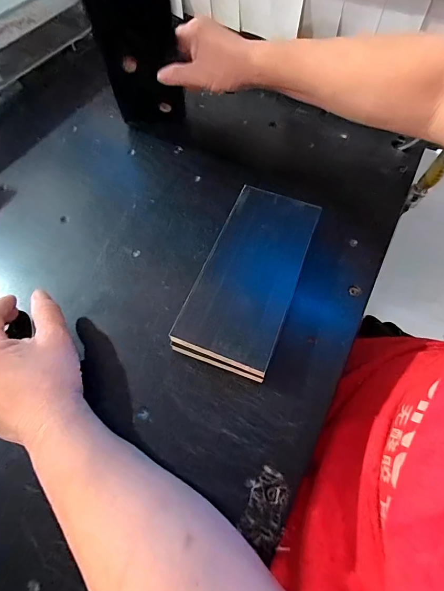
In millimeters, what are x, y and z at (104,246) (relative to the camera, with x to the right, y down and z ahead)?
(-133, -57, 384)

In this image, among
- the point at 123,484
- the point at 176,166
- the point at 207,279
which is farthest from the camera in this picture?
the point at 176,166

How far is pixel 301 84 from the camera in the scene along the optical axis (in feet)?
1.111

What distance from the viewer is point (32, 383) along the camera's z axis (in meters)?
0.265

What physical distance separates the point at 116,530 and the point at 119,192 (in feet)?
1.132

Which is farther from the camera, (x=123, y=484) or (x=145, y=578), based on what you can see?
(x=123, y=484)

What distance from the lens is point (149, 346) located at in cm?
33.5

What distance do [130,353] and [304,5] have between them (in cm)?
49.1

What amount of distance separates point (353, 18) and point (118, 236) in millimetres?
412

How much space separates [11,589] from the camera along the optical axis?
26.7cm

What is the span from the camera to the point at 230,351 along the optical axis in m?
0.296

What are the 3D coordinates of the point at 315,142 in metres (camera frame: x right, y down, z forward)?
(0.133, -0.221, 0.460)

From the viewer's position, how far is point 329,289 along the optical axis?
1.152 ft

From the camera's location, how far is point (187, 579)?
207 millimetres

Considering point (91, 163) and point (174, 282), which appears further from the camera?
point (91, 163)

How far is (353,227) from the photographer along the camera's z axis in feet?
1.273

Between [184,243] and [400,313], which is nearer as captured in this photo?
[184,243]

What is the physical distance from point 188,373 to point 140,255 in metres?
0.142

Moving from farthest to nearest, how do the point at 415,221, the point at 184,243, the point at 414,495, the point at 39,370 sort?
the point at 415,221 → the point at 184,243 → the point at 39,370 → the point at 414,495

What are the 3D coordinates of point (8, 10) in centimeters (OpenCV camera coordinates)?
(-29.3, -39.2, 43.8)

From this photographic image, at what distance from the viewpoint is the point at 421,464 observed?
0.683 feet

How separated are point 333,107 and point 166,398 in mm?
341

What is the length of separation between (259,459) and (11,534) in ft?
0.643
